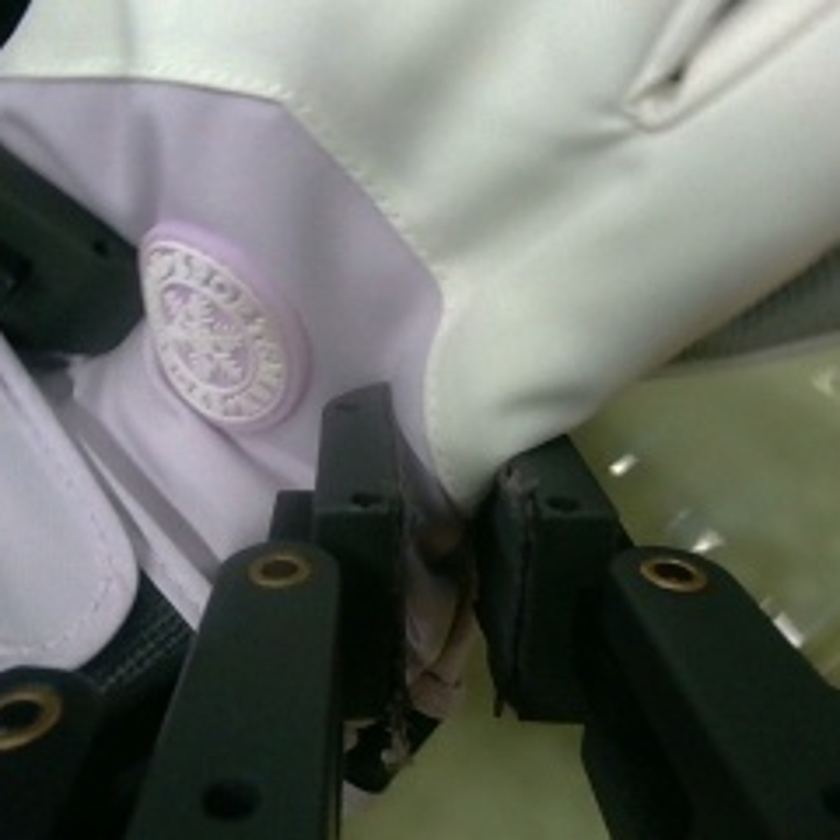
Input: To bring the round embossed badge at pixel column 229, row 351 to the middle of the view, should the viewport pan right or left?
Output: left
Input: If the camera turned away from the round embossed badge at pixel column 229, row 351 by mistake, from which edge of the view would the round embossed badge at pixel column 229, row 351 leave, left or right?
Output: left
